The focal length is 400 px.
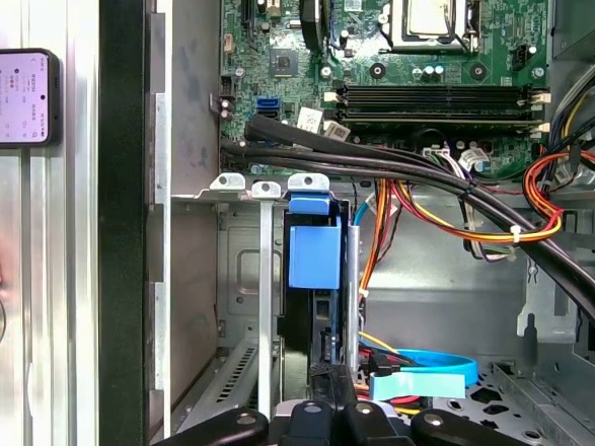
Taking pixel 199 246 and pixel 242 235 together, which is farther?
pixel 242 235

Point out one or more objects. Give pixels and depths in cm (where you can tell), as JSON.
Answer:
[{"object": "light-blue cable", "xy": [428, 361]}, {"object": "blue latch", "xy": [315, 254], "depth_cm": 16.7}, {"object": "drive cage", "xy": [240, 278], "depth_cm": 32.6}, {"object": "disk", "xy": [309, 327], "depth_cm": 17.2}]

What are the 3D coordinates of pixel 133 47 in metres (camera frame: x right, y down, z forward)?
(-0.063, -0.068, 0.155)

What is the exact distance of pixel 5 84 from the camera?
0.33m

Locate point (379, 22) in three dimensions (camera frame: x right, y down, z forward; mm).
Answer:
(62, -150, 297)

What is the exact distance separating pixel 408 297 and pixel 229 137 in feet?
0.62

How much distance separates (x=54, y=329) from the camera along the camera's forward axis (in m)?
0.35

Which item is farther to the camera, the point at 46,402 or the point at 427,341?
the point at 46,402

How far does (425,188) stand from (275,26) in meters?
0.17

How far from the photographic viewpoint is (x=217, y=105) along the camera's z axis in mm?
305

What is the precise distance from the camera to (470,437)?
0.10 meters

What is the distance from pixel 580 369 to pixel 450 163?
0.15 meters

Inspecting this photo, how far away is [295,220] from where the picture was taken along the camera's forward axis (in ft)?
0.56

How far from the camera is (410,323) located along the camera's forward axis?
31.9 centimetres

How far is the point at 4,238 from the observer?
34.7cm

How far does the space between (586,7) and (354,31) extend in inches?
6.09

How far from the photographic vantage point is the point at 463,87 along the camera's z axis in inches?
11.43

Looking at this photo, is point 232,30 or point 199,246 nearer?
point 199,246
